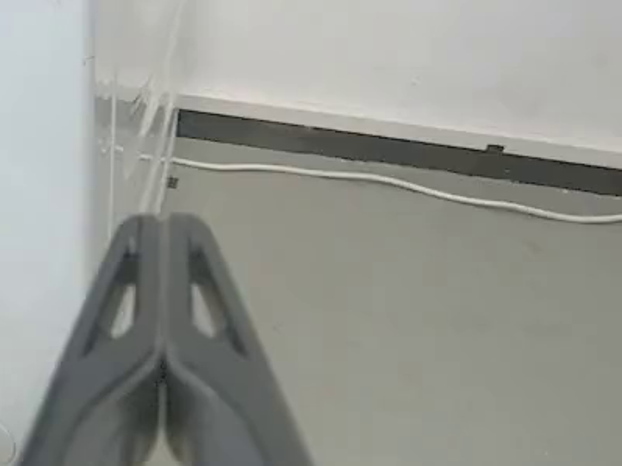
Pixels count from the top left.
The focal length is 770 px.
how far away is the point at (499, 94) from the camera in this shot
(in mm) Approx. 947 mm.
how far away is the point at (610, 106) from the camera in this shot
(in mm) Approx. 964 mm.
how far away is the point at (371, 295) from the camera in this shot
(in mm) Approx. 844 mm.
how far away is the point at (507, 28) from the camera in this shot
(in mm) Approx. 893 mm.
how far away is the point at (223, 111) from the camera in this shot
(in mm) Approx. 944 mm.
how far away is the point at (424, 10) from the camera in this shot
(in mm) Approx. 875 mm.
